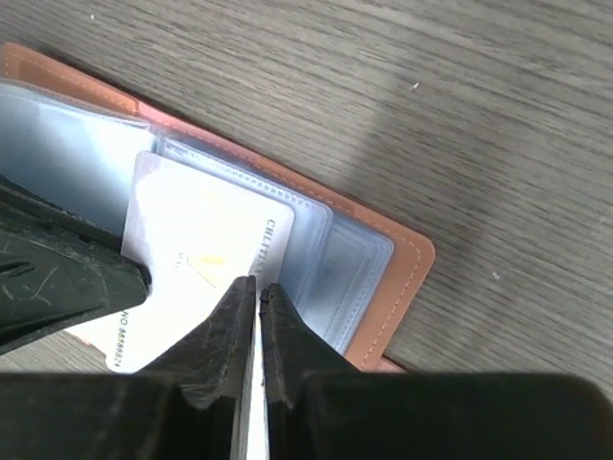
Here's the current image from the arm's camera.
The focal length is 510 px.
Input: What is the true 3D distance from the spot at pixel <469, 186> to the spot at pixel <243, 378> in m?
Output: 0.081 m.
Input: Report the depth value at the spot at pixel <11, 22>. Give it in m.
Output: 0.173 m.
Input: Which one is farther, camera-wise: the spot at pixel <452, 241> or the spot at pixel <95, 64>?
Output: The spot at pixel <95, 64>.
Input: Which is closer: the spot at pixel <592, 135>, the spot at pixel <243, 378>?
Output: The spot at pixel <243, 378>.
